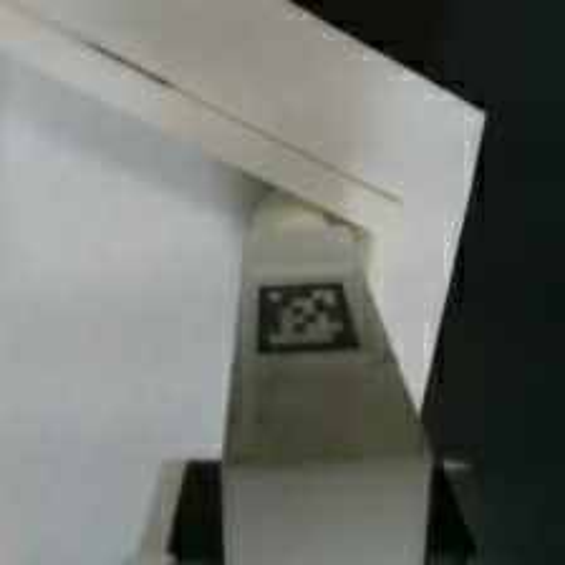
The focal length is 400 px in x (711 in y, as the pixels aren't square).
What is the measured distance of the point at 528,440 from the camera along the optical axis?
174 millimetres

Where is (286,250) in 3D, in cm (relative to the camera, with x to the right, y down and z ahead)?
(0.0, -0.4, 10.3)

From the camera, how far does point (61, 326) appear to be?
5.68 inches

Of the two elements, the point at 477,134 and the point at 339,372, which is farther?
the point at 477,134

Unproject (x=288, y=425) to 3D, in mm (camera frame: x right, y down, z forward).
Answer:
(0, 13, 63)

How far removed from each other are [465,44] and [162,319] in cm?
12.2

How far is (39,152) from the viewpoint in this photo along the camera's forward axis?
133mm

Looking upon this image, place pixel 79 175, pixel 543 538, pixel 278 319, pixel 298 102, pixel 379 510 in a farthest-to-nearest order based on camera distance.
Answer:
1. pixel 543 538
2. pixel 79 175
3. pixel 298 102
4. pixel 278 319
5. pixel 379 510

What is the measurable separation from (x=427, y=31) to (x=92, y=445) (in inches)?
5.92

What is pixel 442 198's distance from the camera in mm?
122

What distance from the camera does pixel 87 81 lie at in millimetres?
105

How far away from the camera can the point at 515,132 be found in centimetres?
14.9

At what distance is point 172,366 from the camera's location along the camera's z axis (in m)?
0.151

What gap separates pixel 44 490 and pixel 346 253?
13.2cm

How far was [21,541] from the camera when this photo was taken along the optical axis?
0.158m

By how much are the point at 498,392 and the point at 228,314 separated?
0.374 ft

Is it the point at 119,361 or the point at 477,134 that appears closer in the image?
the point at 477,134

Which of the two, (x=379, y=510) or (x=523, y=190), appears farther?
(x=523, y=190)

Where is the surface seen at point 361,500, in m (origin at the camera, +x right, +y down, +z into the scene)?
(0.011, 0.019, 0.060)

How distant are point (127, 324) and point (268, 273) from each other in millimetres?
75

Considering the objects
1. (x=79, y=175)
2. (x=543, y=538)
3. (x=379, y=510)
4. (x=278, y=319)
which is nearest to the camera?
(x=379, y=510)

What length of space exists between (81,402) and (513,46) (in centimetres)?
17.4

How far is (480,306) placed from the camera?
0.526 feet
